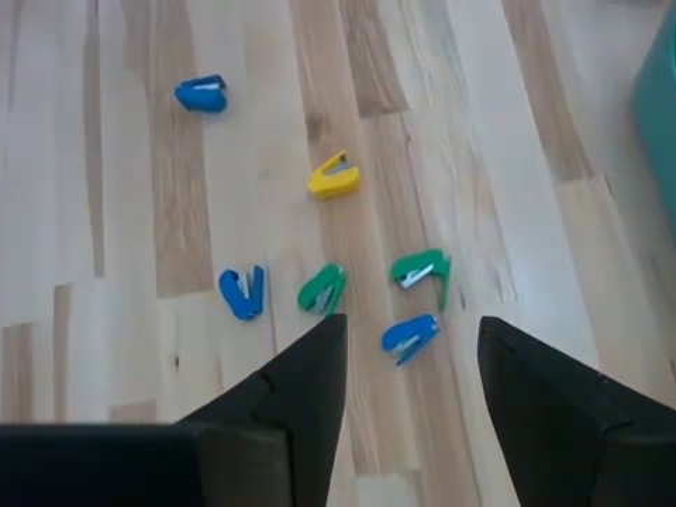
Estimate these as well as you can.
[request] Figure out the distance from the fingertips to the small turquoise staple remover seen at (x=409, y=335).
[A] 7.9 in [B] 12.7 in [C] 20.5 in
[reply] A
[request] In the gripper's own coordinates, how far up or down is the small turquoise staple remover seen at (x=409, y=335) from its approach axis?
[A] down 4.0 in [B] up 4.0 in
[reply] A
